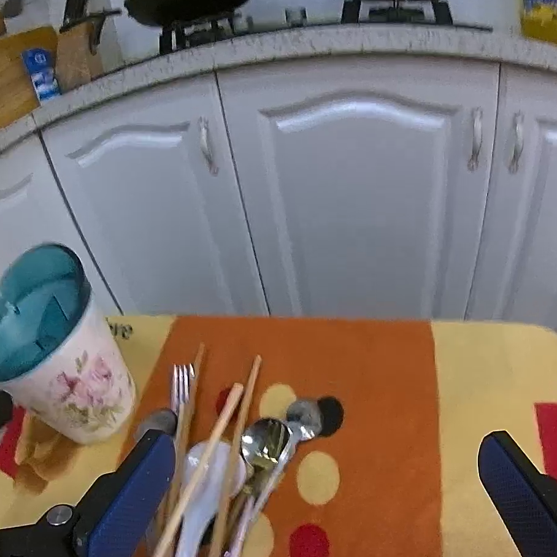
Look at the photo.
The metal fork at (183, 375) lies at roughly 319 millimeters from the camera.
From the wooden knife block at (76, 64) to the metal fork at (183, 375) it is 1070 millimeters.
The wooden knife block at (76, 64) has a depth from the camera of 717 millimeters.
